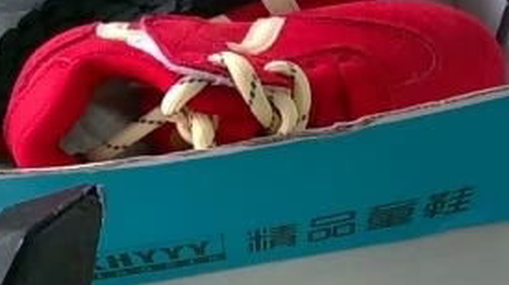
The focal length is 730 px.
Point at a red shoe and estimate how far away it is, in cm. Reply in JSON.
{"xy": [204, 82], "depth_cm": 20.1}
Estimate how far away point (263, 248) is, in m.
0.239
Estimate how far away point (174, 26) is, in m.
0.215
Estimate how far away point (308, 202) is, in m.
0.217
